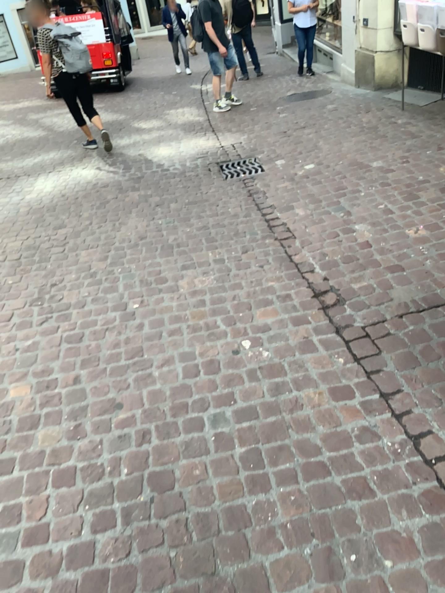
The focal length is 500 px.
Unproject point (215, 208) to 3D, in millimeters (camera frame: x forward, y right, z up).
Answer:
(3730, -44, 614)

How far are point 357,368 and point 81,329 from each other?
1.38 meters

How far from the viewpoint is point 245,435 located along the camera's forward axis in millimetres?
1845

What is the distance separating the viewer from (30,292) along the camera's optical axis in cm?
294

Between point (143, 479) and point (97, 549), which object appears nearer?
point (97, 549)

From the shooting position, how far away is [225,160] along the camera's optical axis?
15.4 feet

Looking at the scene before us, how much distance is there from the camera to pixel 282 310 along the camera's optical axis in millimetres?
2500

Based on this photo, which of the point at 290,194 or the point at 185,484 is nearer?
the point at 185,484

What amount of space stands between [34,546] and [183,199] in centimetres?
286

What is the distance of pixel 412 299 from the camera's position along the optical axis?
2.39 m

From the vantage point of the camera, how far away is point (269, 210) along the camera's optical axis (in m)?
3.57

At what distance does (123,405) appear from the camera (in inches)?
80.7

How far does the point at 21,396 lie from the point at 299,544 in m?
1.33

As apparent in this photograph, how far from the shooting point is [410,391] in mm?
1922

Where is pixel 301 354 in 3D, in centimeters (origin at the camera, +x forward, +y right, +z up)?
(220, 35, -29)

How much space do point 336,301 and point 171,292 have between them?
90 cm

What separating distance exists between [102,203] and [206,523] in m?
3.04

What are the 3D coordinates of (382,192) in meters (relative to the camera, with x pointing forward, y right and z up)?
(3.48, 1.13, 0.69)

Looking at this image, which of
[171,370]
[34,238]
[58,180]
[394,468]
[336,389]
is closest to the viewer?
[394,468]

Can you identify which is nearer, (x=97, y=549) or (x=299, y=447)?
(x=97, y=549)

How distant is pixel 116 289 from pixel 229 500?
1.55 m

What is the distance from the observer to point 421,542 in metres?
1.44

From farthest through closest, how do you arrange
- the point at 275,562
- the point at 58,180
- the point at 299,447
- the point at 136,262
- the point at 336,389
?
1. the point at 58,180
2. the point at 136,262
3. the point at 336,389
4. the point at 299,447
5. the point at 275,562
